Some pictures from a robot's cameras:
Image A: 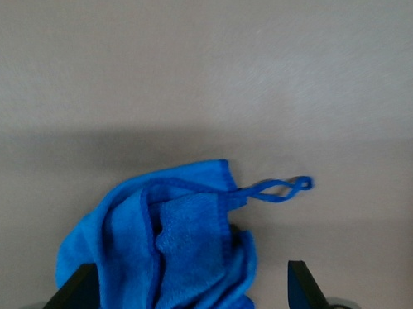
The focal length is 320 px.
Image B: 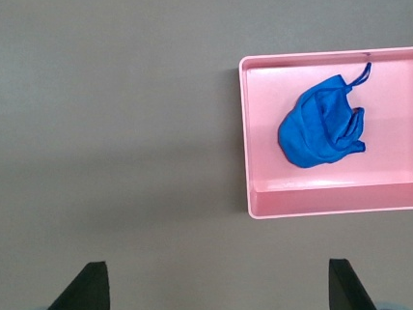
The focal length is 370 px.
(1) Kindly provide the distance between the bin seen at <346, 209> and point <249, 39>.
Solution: 31.4 cm
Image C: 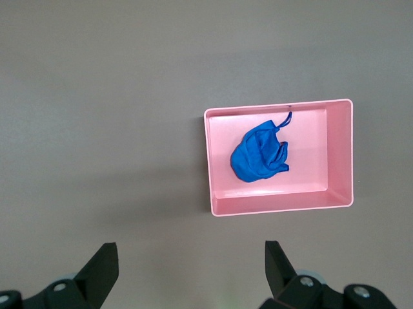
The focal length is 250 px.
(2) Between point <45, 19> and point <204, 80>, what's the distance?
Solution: 41.2 cm
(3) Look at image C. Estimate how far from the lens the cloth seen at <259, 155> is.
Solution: 61.4 cm
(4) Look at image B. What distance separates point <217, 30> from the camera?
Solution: 60.6 cm
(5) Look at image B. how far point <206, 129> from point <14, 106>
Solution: 33.2 cm
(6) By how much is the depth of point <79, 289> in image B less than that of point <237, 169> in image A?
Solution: 7.8 cm
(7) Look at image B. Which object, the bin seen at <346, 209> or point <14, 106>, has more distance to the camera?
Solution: point <14, 106>
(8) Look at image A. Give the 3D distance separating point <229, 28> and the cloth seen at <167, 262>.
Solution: 14.8 cm
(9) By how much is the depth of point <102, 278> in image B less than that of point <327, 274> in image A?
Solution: 6.6 cm
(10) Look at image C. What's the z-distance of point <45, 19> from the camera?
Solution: 60.1 cm
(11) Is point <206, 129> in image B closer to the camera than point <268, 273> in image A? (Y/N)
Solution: N
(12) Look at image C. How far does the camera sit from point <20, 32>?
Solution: 60.5 cm
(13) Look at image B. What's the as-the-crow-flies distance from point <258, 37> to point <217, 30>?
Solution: 6.9 cm
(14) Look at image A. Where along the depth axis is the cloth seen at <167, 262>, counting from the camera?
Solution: 18.6 cm
